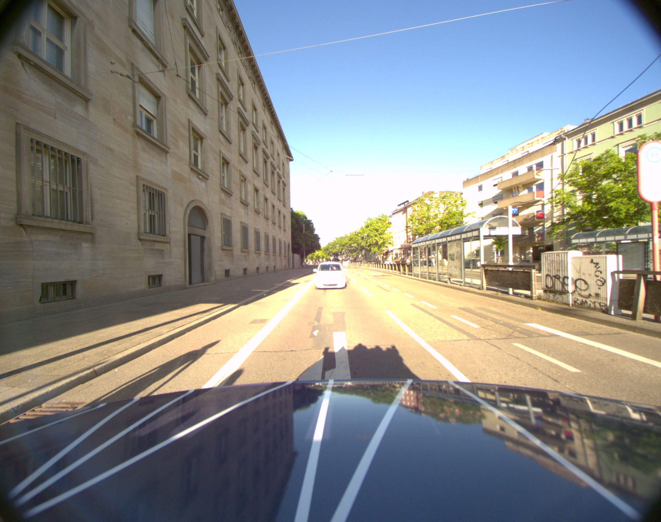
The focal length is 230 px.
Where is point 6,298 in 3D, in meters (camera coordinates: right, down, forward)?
(-7.42, 0.78, 5.29)

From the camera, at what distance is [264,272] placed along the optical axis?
24.9 m

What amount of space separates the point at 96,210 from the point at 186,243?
4514mm

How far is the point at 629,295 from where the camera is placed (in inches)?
194

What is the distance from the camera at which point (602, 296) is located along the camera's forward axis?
17.4ft

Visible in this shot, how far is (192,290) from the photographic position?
470 inches

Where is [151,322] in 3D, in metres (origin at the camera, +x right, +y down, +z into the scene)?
(-4.88, 1.60, 6.28)

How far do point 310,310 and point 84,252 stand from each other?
277 inches

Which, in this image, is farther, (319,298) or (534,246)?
(534,246)

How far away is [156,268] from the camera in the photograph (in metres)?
9.78

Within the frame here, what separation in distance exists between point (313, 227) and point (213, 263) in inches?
1877

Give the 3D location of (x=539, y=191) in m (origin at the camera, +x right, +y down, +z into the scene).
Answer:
(29.49, -10.24, 32.98)

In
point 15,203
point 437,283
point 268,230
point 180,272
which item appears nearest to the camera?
point 15,203

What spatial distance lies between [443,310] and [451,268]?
5587 millimetres

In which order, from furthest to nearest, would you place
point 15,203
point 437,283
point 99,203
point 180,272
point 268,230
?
point 268,230 → point 437,283 → point 180,272 → point 99,203 → point 15,203

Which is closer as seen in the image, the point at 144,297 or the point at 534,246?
the point at 144,297

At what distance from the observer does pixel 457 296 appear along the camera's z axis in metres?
9.75

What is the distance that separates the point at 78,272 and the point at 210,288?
20.5 feet

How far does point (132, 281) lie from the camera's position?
863cm

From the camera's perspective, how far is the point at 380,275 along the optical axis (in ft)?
74.6

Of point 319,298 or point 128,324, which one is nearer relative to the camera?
point 128,324

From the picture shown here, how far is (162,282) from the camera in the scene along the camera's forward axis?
10.1m

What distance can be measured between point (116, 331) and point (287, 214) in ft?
113
